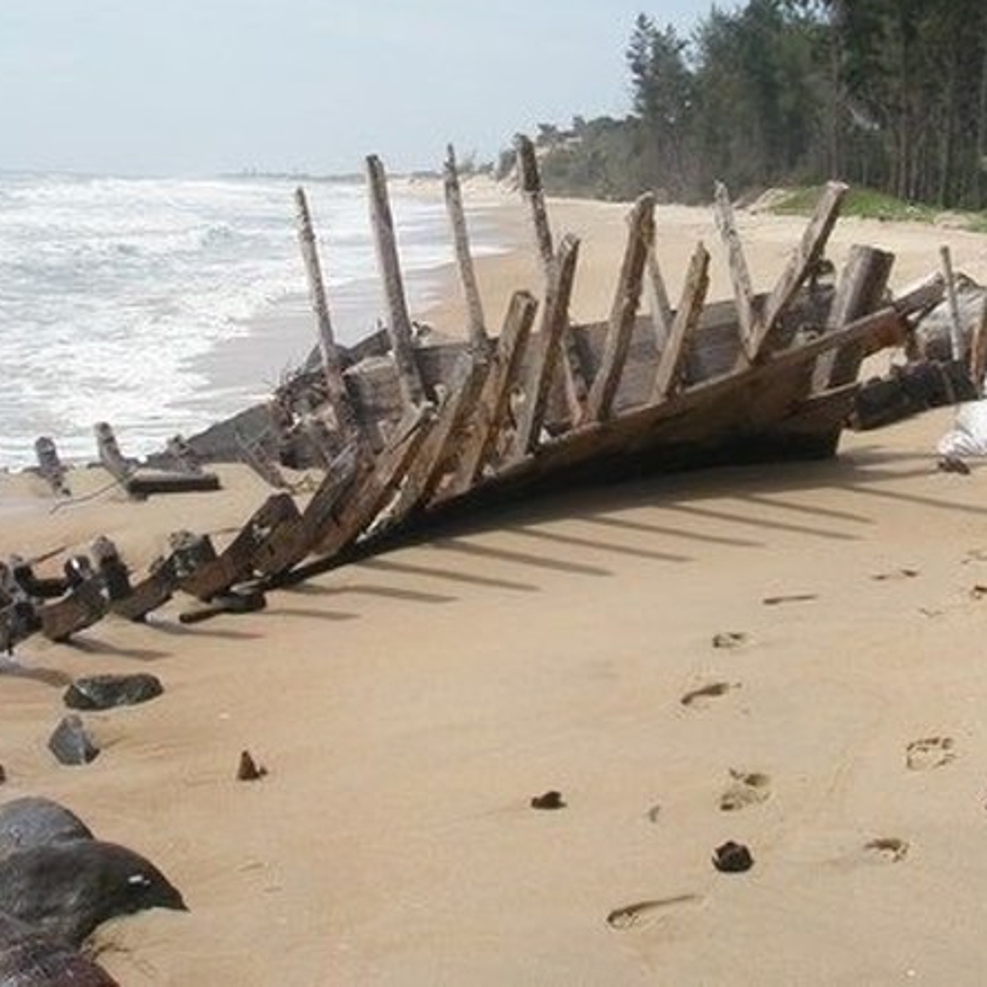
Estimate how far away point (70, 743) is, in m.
6.469
